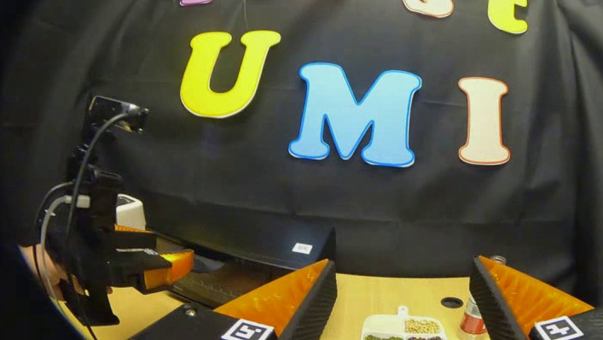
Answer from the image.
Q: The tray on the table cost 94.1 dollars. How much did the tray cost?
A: 94.1 dollars
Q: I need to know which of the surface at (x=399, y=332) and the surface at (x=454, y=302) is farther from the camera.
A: The surface at (x=454, y=302).
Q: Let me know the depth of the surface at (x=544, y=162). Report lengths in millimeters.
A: 561 millimetres.
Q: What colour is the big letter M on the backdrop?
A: Light blue
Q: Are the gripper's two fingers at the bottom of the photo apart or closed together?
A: Apart (open)
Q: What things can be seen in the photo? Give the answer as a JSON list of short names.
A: ["cut-out letters", "dark cloth backdrop", "gripper fingers", "robot arm with cables", "black box-like object", "divided tray with small pieces of food", "bottle", "wooden table"]
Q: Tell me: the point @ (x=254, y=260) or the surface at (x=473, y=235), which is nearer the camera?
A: The point @ (x=254, y=260).
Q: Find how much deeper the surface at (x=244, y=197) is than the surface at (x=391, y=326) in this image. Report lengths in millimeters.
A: 351 millimetres.
